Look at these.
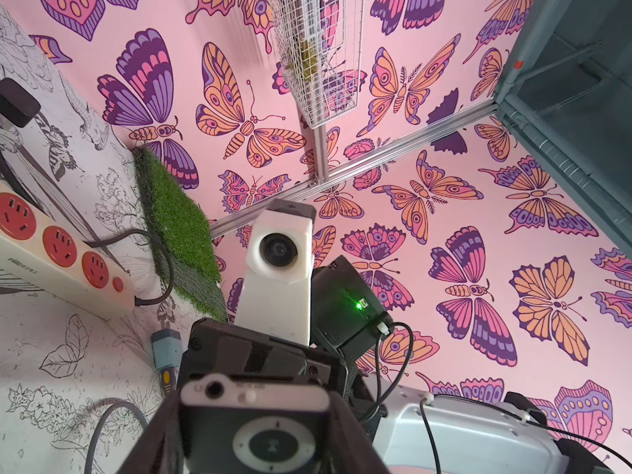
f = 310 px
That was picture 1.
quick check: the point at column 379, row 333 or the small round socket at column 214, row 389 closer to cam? small round socket at column 214, row 389
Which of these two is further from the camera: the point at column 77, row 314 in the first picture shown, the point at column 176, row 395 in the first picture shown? point at column 77, row 314 in the first picture shown
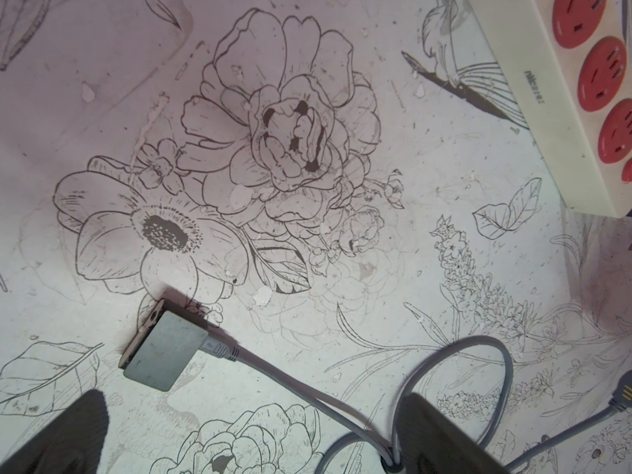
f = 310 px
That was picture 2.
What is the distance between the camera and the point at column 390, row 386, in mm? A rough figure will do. 254
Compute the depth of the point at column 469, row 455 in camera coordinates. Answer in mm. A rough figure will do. 75
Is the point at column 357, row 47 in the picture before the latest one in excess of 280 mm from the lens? yes
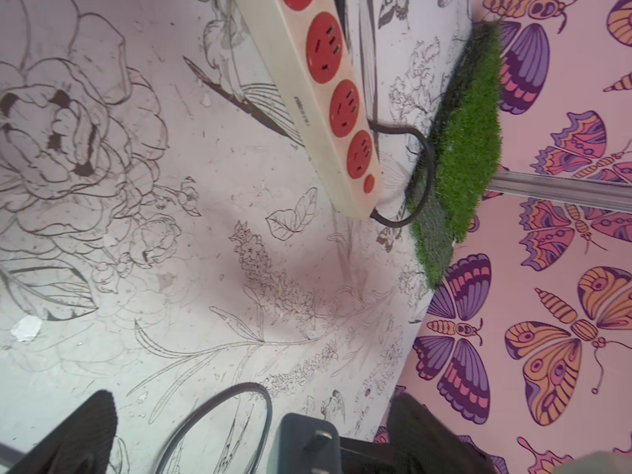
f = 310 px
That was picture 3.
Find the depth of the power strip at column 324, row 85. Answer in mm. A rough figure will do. 210
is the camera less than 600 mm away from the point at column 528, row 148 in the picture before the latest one yes
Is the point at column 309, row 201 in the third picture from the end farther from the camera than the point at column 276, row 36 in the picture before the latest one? yes
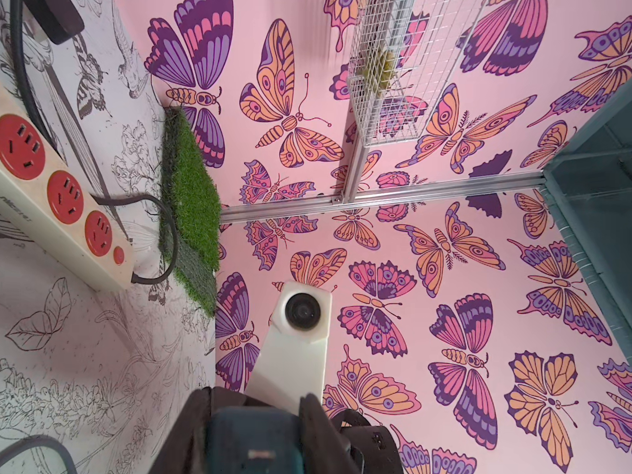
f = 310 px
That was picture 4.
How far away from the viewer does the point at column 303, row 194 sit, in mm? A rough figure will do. 898
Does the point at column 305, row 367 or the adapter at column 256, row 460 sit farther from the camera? point at column 305, row 367
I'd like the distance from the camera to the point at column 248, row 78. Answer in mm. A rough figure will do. 551
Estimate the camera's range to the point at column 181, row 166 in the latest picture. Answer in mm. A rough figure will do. 495
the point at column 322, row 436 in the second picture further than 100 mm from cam yes
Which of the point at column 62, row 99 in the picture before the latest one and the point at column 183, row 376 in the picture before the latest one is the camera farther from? point at column 183, row 376 in the picture before the latest one
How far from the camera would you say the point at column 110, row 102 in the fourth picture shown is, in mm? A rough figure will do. 326
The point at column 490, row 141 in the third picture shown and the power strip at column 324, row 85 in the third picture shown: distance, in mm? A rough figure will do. 548
